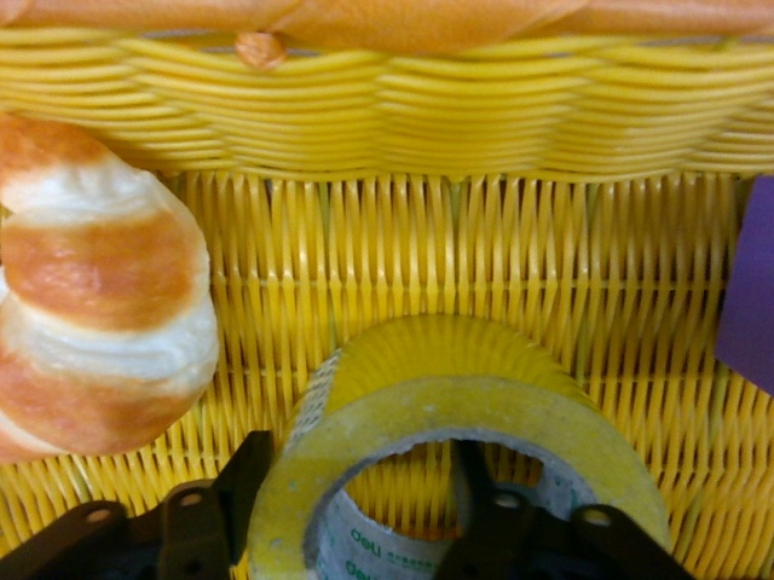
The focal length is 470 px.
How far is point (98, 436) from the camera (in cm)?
11.4
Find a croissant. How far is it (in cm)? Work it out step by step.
Position in the image: (109, 326)
Opposite edges: (108, 151), (108, 453)
Size in the image = 453 - 151 = 302 px
True size ≈ 7.5 cm
Depth = focal length × true size / size in the image = 470 × 7.5 / 302 = 11.7 cm
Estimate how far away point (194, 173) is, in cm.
14.4
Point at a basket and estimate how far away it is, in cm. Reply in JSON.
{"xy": [544, 186], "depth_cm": 14.6}
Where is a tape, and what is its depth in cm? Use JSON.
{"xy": [420, 380], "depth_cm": 11.1}
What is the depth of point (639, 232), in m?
0.149
